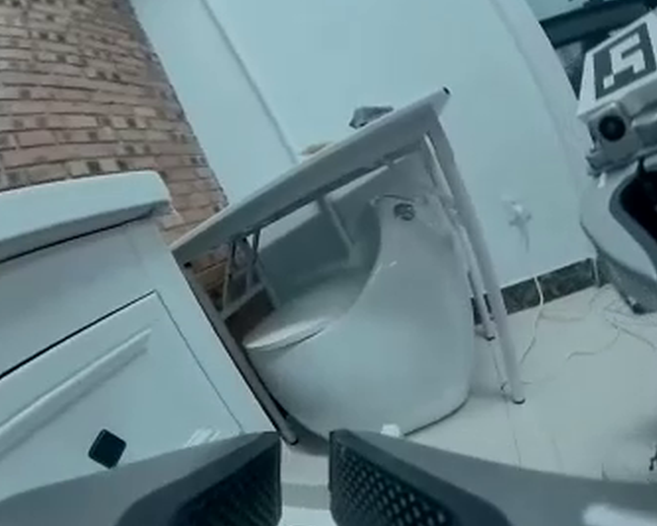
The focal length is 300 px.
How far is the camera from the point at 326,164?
51.1cm

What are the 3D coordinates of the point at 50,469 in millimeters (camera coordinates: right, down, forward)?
(-226, 173, 151)

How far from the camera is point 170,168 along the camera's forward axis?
1069mm

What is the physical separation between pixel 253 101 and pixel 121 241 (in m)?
1.102

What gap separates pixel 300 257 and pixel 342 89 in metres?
0.693

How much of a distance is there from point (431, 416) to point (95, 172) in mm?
1202

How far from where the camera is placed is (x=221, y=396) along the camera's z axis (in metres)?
0.354

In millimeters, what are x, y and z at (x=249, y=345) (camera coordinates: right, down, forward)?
(-213, 228, 775)

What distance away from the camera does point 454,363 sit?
2.226 ft

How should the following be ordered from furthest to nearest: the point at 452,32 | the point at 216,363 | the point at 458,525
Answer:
the point at 452,32 → the point at 216,363 → the point at 458,525

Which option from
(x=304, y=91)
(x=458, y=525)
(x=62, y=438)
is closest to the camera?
(x=458, y=525)

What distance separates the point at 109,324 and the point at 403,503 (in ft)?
1.015

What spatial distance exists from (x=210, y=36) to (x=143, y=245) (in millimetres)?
1329

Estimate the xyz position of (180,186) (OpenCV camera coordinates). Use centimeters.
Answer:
(-58.6, -31.6, 108.7)

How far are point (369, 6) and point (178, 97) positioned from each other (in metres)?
0.961

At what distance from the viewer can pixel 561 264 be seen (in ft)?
3.264

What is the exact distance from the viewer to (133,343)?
0.270 m

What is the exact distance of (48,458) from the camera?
0.155m

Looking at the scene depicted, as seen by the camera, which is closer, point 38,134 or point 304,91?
point 38,134

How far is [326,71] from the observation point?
1.062 metres

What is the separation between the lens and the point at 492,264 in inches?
23.63

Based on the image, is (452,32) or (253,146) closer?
(452,32)

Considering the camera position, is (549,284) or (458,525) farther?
(549,284)
